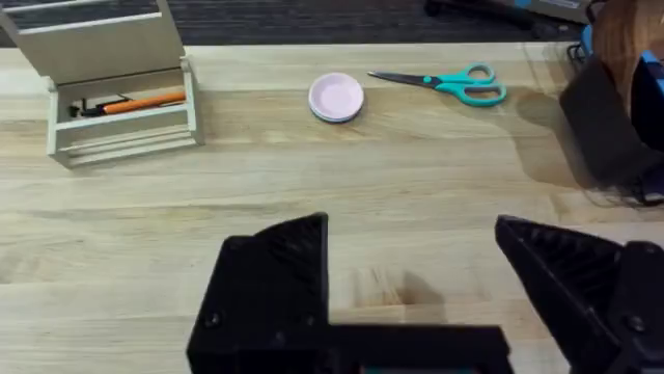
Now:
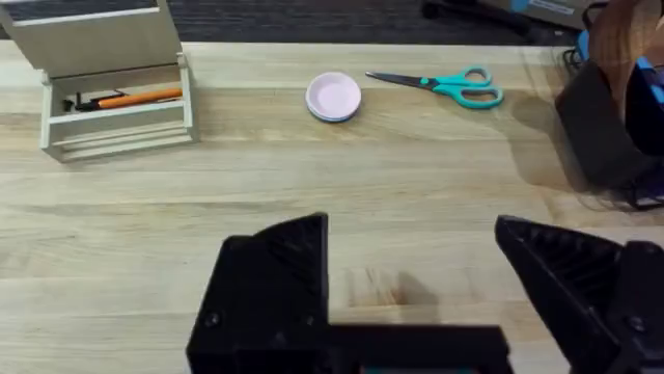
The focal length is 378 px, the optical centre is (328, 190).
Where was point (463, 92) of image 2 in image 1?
[466, 90]
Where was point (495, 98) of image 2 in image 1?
[498, 95]
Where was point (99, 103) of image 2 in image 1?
[104, 108]
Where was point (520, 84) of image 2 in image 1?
[524, 81]
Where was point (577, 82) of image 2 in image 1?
[581, 78]
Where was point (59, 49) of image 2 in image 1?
[64, 56]
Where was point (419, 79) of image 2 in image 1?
[422, 78]
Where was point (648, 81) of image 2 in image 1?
[654, 75]
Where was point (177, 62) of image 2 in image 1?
[181, 66]
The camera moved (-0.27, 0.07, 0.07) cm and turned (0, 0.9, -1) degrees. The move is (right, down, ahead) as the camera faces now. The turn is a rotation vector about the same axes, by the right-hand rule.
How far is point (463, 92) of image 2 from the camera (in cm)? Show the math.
In image 1: (466, 90)
Lens distortion: small
Corrected for the turn = (466, 90) rotated by (0, -0.9, 1) degrees = (461, 93)
Shift in x = 461 - 463 = -2 px, too small to triangulate
Estimated depth ≈ 58.3 cm
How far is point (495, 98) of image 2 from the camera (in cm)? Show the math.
In image 1: (498, 95)
Lens distortion: small
Corrected for the turn = (498, 95) rotated by (0, -0.9, 1) degrees = (493, 99)
Shift in x = 493 - 495 = -2 px, too small to triangulate
Estimated depth ≈ 58.5 cm
